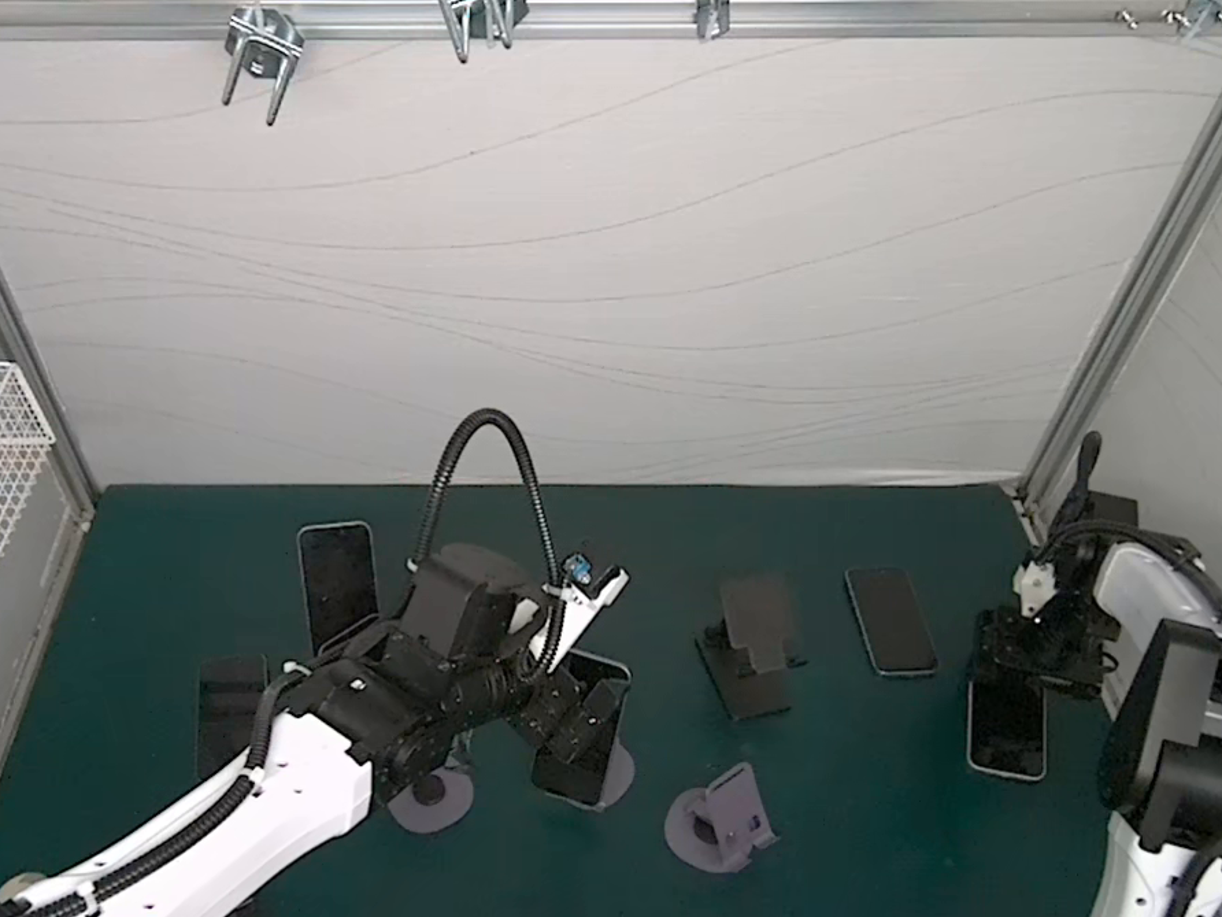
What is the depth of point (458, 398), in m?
1.164
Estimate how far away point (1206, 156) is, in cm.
93.4
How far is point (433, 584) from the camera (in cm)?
60.4
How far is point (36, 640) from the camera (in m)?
1.154
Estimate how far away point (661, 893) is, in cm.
93.5
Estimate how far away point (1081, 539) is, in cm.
82.8
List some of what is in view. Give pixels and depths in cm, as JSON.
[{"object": "teal phone", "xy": [562, 762], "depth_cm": 73.2}, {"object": "teal phone", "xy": [892, 616], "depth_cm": 111.9}, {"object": "purple phone", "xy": [334, 555], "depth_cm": 97.9}, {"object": "metal clamp right of centre", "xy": [711, 11], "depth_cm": 79.7}, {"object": "black stand", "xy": [748, 662], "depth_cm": 99.5}]
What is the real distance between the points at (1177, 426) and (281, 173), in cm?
92.3
